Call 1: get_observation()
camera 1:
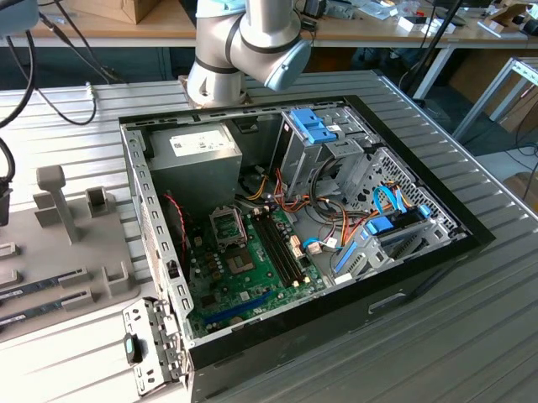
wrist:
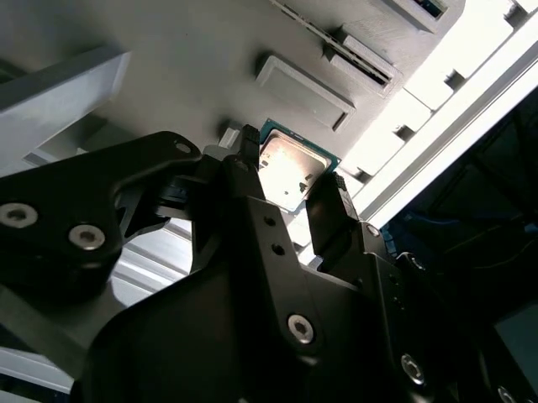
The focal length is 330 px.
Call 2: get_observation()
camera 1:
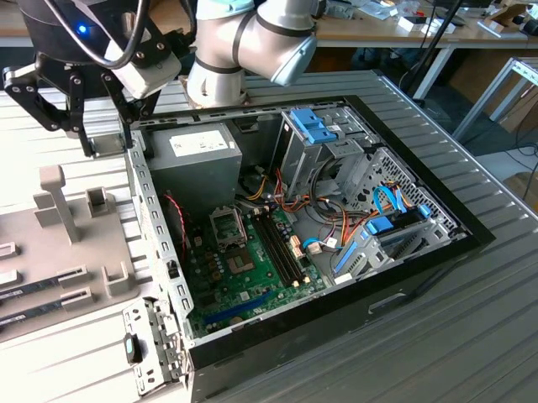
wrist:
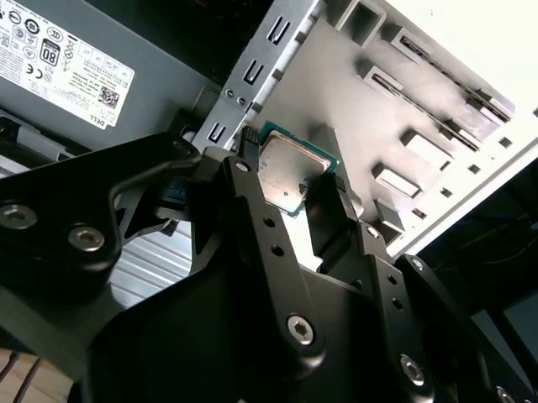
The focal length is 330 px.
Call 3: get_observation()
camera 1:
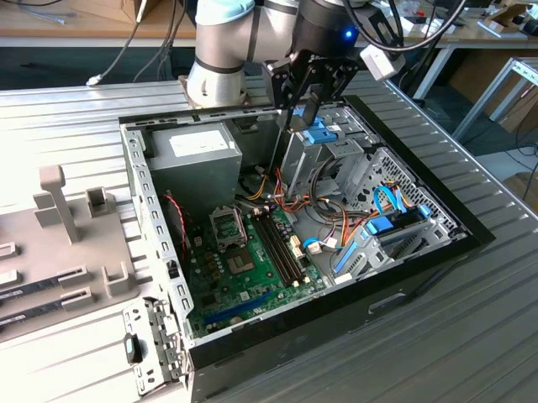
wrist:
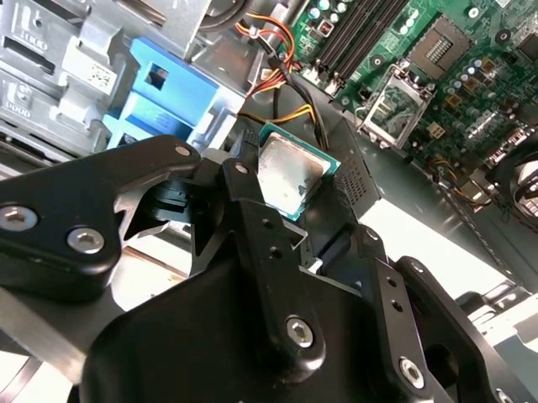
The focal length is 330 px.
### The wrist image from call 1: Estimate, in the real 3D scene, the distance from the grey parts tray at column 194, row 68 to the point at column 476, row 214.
About 129.8 cm.

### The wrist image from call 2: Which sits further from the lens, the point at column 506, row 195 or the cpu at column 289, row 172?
The point at column 506, row 195.

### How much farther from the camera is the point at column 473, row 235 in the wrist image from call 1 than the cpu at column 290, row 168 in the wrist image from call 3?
113.6 cm.

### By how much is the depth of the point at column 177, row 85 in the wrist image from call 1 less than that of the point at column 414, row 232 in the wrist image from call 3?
3.2 cm.

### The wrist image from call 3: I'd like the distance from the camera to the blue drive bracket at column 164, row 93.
About 16.8 cm.

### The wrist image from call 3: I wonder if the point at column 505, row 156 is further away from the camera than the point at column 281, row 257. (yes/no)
Yes.

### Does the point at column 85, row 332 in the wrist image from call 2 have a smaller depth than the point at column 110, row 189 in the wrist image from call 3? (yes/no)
Yes.

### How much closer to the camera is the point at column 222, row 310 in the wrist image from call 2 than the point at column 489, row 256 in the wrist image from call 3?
19.1 cm.

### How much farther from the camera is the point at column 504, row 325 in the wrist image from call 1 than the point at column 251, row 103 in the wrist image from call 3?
74.7 cm.

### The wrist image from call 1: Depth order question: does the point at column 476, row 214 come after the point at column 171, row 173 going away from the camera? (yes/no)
Yes.

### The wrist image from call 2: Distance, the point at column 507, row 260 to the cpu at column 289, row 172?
About 179.6 cm.

